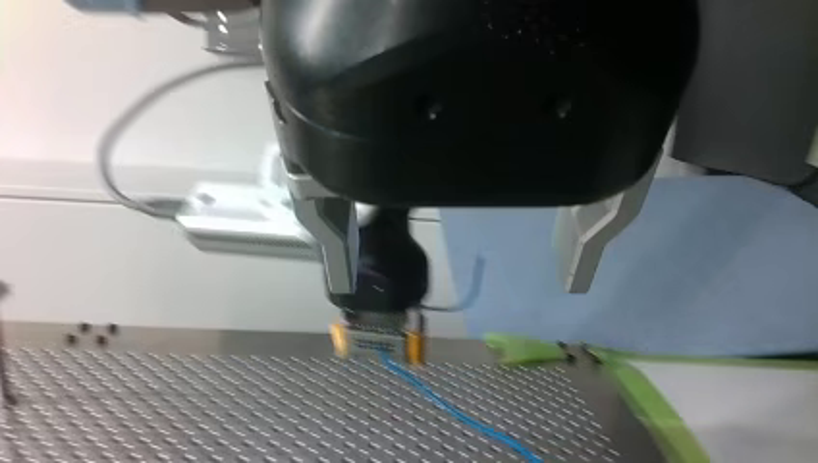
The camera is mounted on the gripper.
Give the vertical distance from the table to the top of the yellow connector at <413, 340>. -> roughly 12.3 cm
